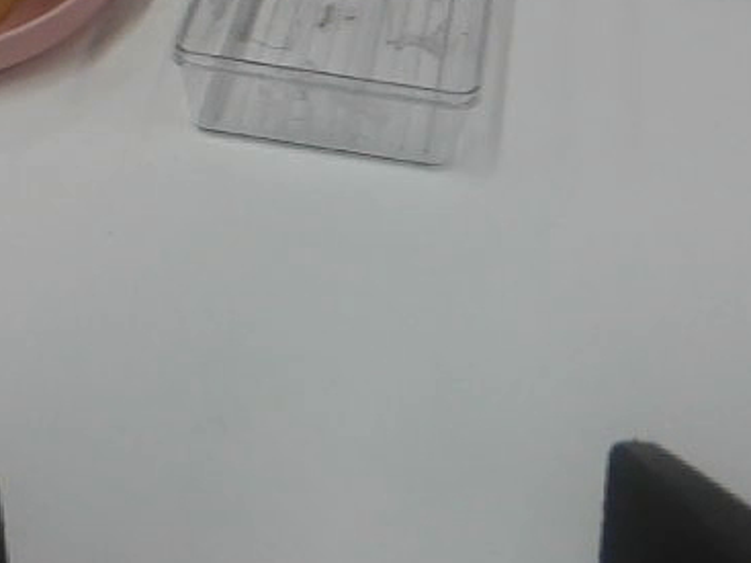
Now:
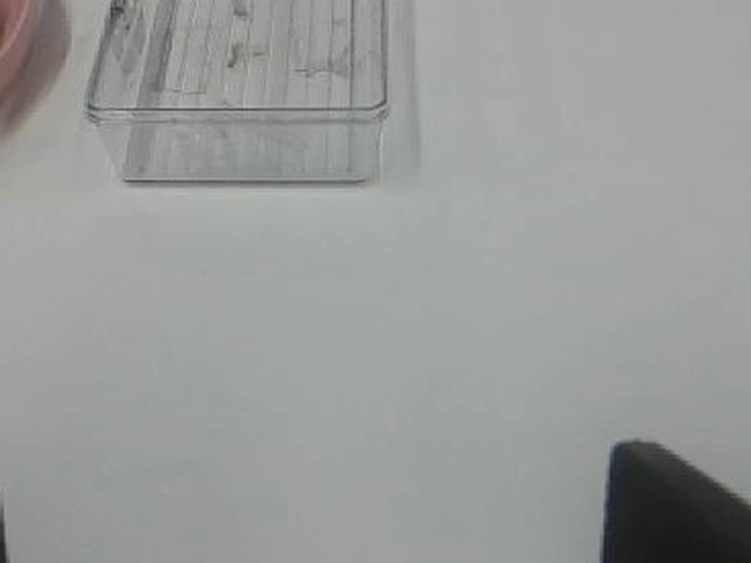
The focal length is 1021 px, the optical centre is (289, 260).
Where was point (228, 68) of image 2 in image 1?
[318, 28]
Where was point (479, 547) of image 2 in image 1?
[499, 555]
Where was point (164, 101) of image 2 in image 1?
[249, 52]
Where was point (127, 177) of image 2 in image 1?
[201, 124]
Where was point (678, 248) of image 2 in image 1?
[750, 287]
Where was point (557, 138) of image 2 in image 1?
[643, 153]
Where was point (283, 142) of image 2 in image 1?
[364, 114]
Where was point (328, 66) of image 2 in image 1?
[420, 41]
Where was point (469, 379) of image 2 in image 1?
[514, 385]
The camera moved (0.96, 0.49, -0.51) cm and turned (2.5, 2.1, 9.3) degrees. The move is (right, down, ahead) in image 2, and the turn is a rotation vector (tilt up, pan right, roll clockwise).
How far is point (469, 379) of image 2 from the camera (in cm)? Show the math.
Match in image 1: (514, 385)
Lens distortion: small
Corrected for the turn = (514, 385) rotated by (-2.5, -2.1, -9.3) degrees = (497, 394)
Disparity in x = 497 - 469 = 28 px
Pixels from centre = 497 - 289 = 208 px
Depth = (focal length * move right - pixels from centre * move ahead) / disparity = (1021 * 0.96 - 208 * (-0.51)) / 28 = (980.16 - (-106.08)) / 28 = 1086.24 / 28 = 38.8 cm
